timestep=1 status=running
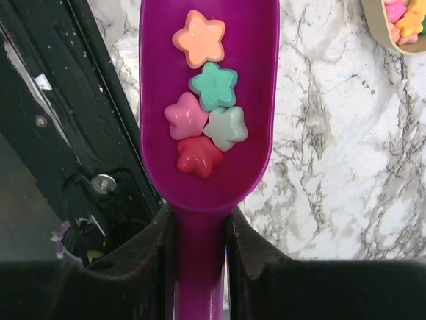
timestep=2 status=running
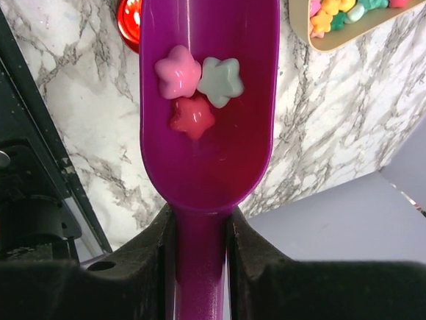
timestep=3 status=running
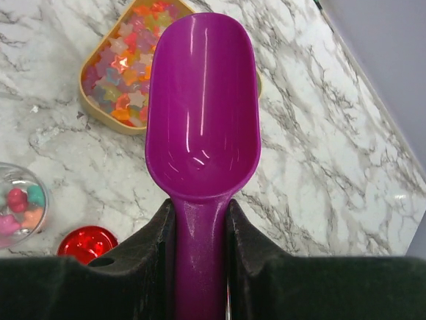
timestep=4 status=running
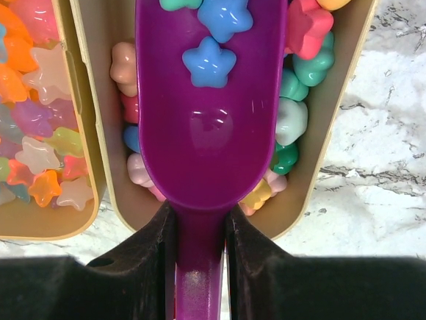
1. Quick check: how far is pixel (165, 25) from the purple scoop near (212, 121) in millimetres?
46mm.
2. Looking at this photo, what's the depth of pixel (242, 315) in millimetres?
71mm.
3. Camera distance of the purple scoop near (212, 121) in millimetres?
140mm.
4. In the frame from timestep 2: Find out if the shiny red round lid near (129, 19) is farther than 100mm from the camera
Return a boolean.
True
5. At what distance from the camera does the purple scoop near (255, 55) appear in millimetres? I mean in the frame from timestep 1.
126mm.
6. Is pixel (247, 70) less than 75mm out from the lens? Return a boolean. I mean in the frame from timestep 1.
False
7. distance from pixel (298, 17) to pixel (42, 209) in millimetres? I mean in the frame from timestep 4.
173mm.
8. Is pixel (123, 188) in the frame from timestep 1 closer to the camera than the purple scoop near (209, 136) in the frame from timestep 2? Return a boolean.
False
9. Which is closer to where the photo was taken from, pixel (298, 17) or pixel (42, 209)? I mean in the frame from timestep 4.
Pixel (298, 17).
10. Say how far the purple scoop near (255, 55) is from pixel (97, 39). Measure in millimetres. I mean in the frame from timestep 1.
210mm.
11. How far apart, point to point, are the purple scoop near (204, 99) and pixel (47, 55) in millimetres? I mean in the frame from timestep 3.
268mm.
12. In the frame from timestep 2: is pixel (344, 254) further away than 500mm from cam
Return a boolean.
True
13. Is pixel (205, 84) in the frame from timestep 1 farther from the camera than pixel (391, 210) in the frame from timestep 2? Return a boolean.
False
